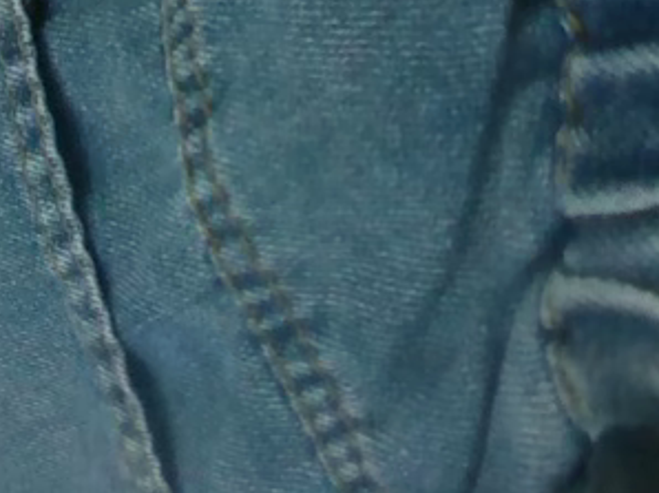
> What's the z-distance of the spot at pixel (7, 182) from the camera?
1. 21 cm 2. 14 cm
1
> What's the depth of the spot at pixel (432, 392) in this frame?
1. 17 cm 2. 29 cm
1
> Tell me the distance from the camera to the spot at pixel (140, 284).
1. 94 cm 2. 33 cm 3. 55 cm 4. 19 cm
4
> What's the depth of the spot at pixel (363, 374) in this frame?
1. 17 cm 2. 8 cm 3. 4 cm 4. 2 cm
1
